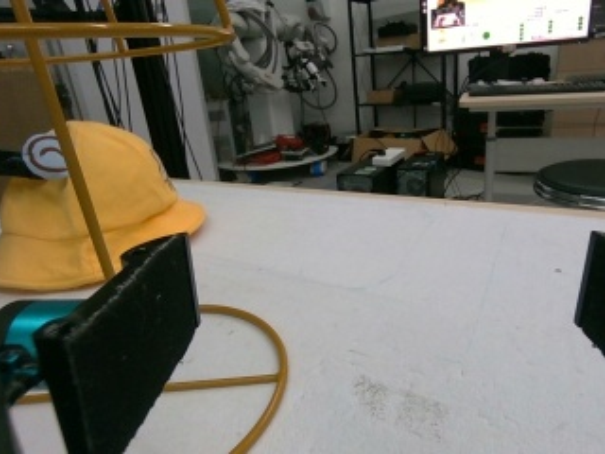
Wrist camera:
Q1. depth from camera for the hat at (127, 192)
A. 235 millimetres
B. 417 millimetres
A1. B. 417 millimetres

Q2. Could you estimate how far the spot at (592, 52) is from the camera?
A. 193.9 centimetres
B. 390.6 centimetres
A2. A. 193.9 centimetres

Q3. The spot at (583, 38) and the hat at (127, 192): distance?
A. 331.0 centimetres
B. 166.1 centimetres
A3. B. 166.1 centimetres

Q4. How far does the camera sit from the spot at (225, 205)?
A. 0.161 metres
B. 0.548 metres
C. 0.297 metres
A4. B. 0.548 metres

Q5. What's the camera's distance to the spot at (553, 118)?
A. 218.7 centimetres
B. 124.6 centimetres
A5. A. 218.7 centimetres

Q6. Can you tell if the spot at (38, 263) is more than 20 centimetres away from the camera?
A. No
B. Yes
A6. B. Yes

